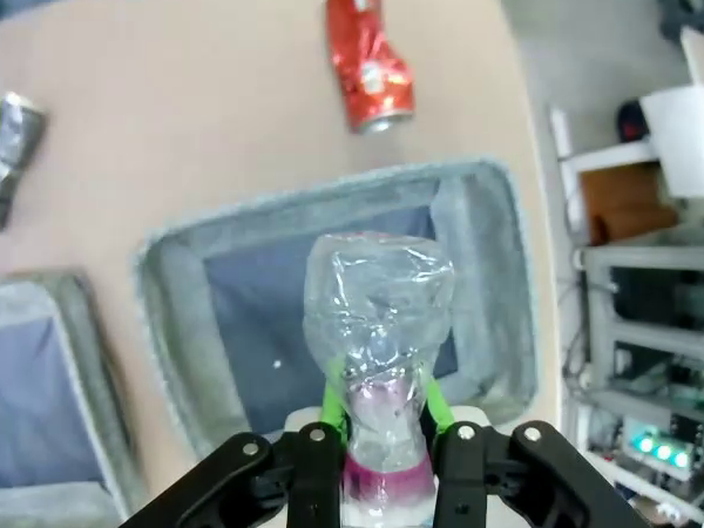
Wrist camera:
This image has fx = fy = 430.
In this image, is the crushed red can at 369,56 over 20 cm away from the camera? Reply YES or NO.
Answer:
YES
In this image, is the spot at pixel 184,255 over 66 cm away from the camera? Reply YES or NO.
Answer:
NO
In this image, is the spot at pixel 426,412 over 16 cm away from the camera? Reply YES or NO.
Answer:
NO
